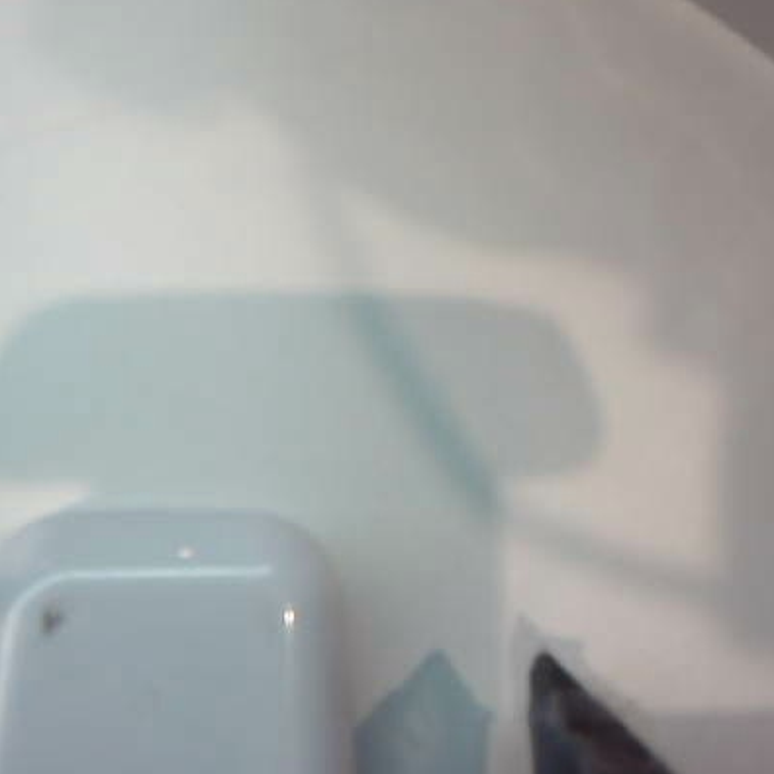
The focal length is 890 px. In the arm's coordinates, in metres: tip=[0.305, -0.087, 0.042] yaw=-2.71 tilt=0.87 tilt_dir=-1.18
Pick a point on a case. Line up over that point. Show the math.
Case: pixel (149, 661)
Going straight down, the gripper lands at: (176, 693)
Error right in the picture ≈ -0.004 m
Error up in the picture ≈ 0.004 m
Picture right, in the arm's axes = (cos(yaw), sin(yaw)) = (cos(-2.71), sin(-2.71)) = (-0.908, -0.418)
Picture up, in the arm's axes = (-sin(yaw), cos(yaw)) = (0.418, -0.908)
Move = error right × picture right + error up × picture up = -0.004 × (-0.908, -0.418) + 0.004 × (0.418, -0.908) = (0.005, -0.002) m
New position = tip + move = (0.305, -0.087) + (0.005, -0.002) = (0.310, -0.089) m
Distance to move = √(0.005² + (-0.002)²) = 0.005 m
Lined up already (within 0.02 m)? 0.005 < 0.02, so yes
